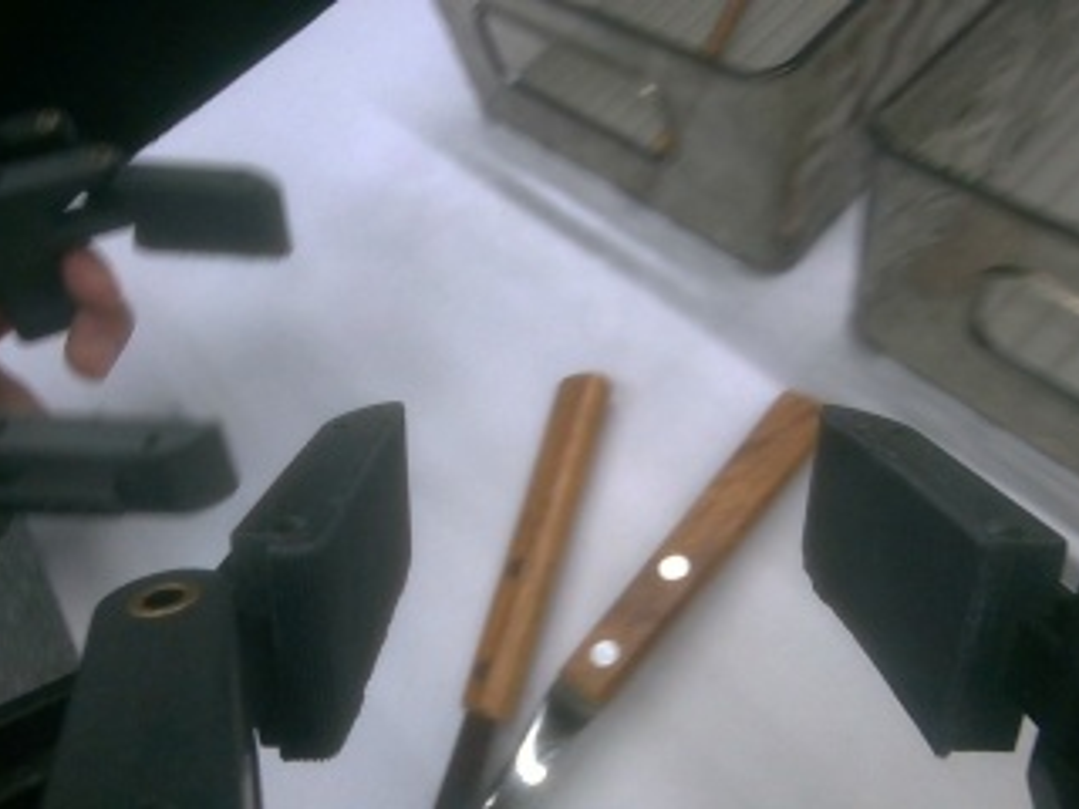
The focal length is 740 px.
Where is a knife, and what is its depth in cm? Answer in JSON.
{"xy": [733, 500], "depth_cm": 18.5}
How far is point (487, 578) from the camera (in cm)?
20.9
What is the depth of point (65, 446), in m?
0.133
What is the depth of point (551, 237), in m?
0.261
